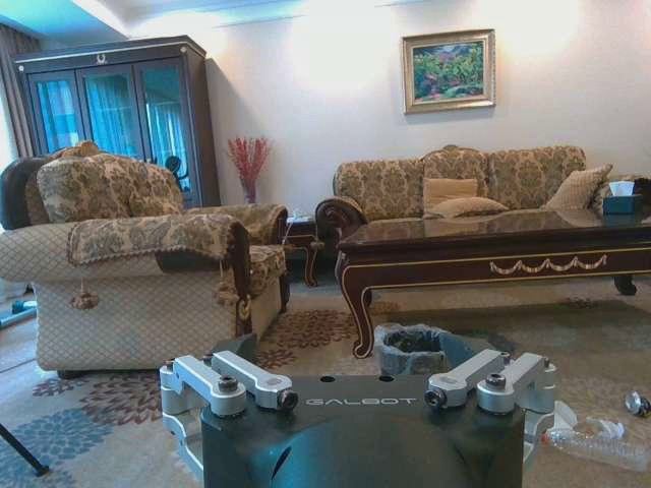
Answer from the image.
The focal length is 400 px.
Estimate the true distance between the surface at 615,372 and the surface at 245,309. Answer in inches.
Close to 55.6 in.
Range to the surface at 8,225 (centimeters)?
Around 156.3 cm.
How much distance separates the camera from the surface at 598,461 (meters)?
I'd say 0.999 m.
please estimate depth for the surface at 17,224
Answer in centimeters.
Its depth is about 157.4 cm.
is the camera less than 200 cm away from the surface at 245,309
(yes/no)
yes
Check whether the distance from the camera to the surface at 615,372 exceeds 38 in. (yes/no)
yes
